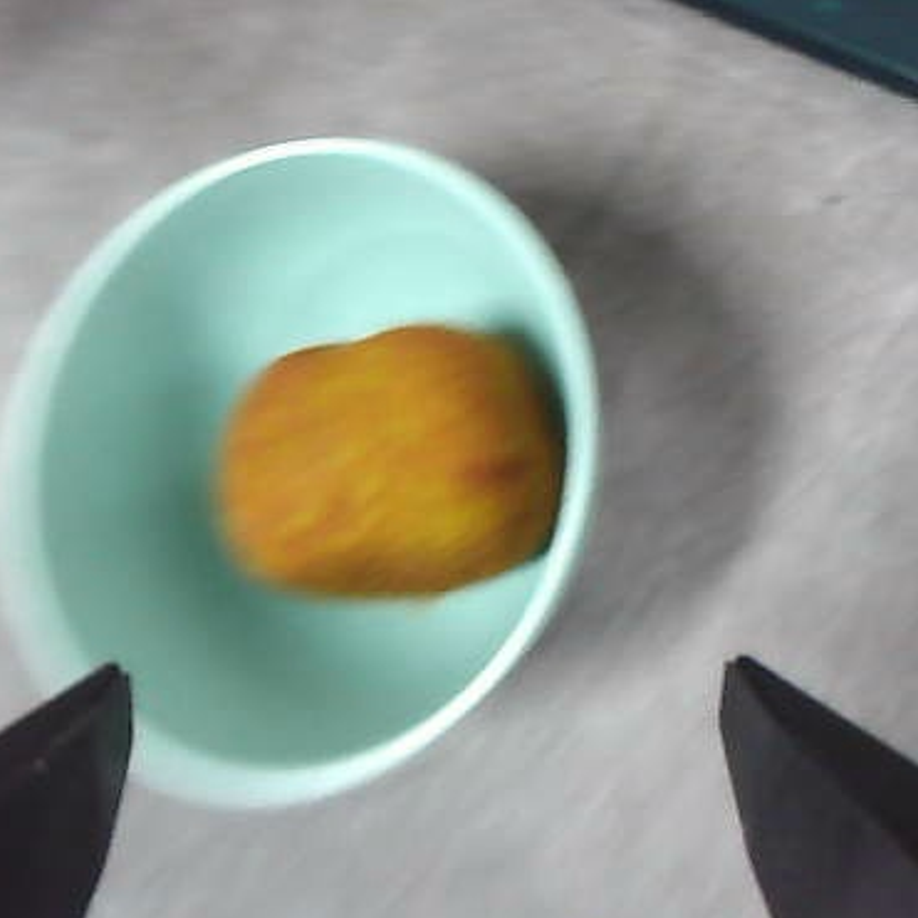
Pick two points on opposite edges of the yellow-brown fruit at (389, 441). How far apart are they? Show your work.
Real size ≈ 5.2 cm
Edges: (389, 330), (389, 597)
Size in the image = 597 − 330 = 267 px
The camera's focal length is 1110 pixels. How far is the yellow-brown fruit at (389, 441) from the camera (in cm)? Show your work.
Depth = focal length × real size ÷ size in the image = 1110 × 5.2 ÷ 267 = 21.6 cm
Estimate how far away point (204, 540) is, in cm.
24.8
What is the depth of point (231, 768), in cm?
19.9
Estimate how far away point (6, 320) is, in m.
0.31
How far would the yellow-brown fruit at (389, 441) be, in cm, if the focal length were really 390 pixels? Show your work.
Depth = focal length × real size ÷ size in the image = 390 × 5.2 ÷ 267 = 7.6 cm
